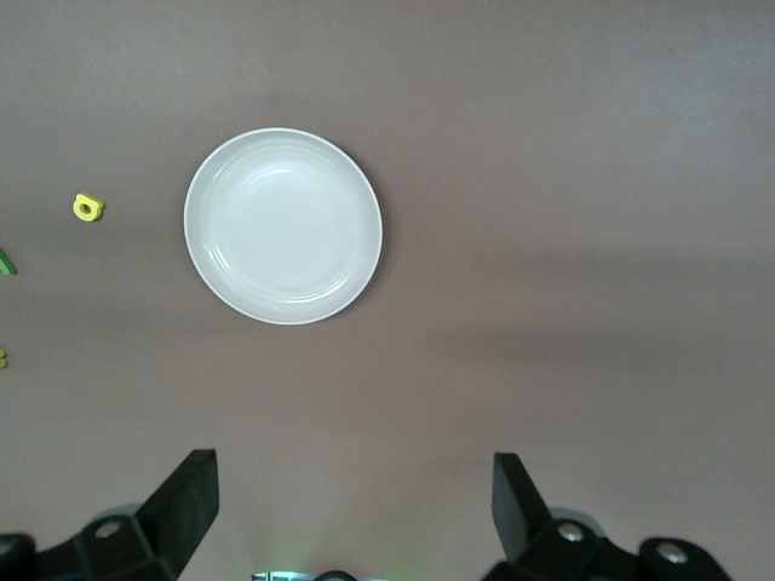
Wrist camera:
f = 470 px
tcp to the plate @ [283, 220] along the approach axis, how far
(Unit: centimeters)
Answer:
33.5 centimetres
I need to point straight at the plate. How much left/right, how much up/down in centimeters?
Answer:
left: 9.6 centimetres; up: 9.6 centimetres
